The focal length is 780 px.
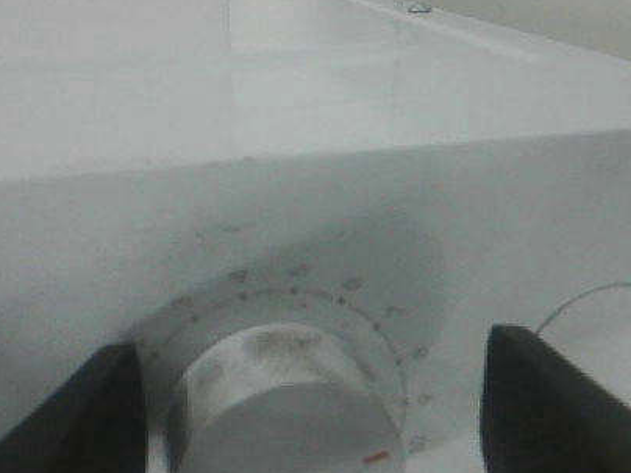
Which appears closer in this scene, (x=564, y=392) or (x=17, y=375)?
(x=564, y=392)

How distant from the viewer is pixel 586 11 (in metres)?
0.21

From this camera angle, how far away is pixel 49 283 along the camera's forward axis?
0.12m

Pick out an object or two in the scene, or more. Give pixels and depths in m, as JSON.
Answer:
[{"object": "round button", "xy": [614, 344], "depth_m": 0.141}]

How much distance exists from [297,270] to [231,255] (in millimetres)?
11

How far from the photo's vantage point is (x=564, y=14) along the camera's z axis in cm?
22.3

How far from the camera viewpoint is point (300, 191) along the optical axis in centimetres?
11.8

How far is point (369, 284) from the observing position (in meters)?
0.13

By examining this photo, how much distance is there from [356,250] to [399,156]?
0.053 ft

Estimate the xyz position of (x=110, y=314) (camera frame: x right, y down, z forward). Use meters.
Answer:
(-0.031, 0.012, 0.119)

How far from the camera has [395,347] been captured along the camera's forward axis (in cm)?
13.1

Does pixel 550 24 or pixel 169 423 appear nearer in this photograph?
pixel 169 423

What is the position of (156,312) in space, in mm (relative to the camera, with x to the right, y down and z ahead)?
(-24, 12, 120)

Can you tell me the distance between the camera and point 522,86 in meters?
0.16

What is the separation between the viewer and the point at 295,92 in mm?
149

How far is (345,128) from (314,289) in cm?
2.7

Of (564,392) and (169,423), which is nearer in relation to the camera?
(564,392)
